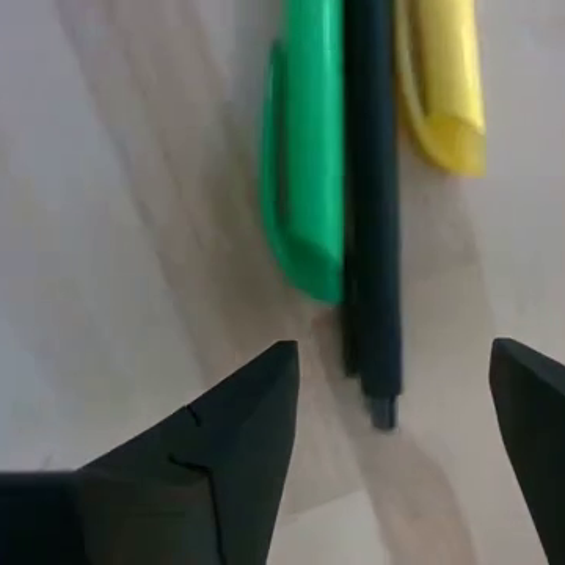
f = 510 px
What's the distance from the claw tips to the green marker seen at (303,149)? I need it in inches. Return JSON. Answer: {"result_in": 2.0}
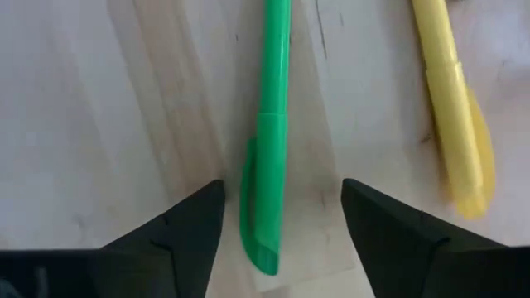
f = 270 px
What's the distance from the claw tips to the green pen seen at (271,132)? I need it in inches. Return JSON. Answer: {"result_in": 1.2}
